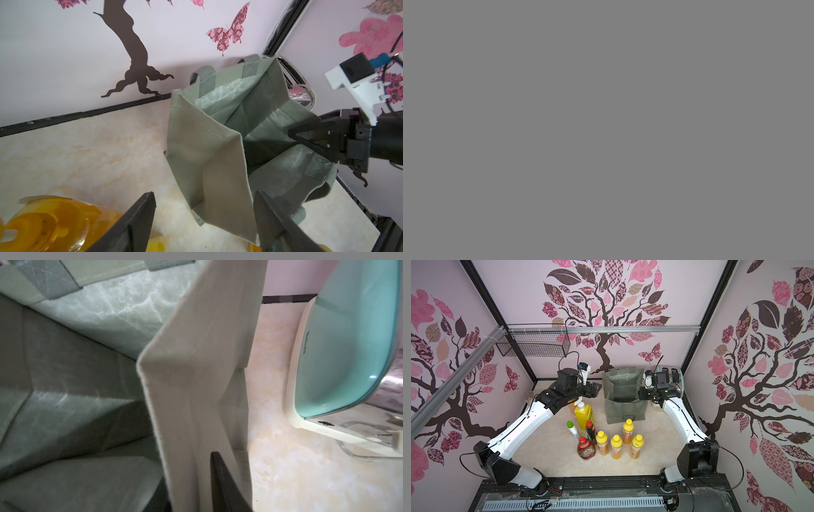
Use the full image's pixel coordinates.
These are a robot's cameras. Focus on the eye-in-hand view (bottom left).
How far off is the mint-green appliance at (348, 347) from whoever took this picture in mm? 157 mm
vertical gripper-frame offset to the mint-green appliance at (348, 347) in mm? up by 49 mm
How far should you strafe to line up with the mint-green appliance at (348, 347) in mm? right by 168 mm
